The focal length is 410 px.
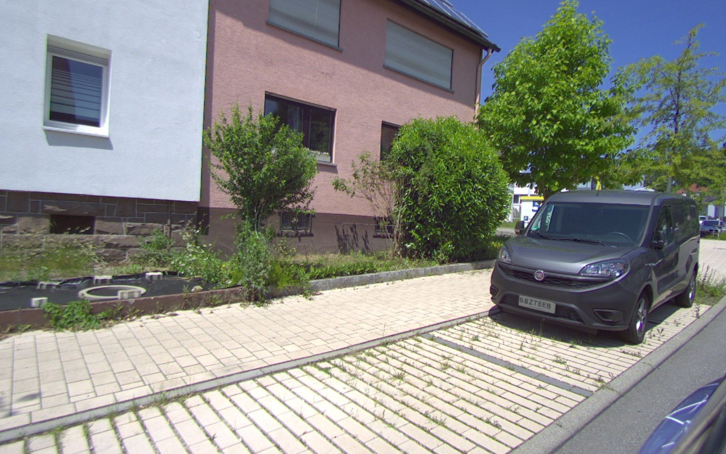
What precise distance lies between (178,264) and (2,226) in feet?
8.63

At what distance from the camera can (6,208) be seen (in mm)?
6126

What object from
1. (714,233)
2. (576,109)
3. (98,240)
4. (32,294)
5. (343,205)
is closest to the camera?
(32,294)

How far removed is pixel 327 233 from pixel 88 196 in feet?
16.6

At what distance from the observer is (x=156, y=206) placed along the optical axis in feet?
24.6

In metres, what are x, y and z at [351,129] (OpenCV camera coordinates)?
(-0.31, -2.39, 10.41)

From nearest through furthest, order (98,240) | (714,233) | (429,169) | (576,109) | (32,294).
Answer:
(32,294), (98,240), (429,169), (576,109), (714,233)

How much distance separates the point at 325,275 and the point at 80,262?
12.4 feet

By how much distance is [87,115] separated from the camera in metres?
6.93

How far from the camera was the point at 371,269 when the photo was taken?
7.42 m

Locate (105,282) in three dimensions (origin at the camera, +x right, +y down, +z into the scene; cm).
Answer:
(-387, 81, 608)

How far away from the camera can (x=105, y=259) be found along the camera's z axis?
23.0ft

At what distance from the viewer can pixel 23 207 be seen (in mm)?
6250

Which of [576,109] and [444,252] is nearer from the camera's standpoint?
[444,252]

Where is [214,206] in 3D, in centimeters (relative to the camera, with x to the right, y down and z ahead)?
(-302, -39, 824)

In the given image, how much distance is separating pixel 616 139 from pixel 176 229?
1116cm

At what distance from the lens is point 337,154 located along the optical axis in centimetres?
1022

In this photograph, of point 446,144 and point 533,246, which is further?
point 446,144

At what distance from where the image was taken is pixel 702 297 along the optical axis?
25.2 ft

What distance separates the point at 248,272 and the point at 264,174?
4.43 ft

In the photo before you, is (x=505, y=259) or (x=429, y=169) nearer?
(x=505, y=259)

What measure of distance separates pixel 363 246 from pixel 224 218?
3.79 meters

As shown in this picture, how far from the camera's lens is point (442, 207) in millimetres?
8819
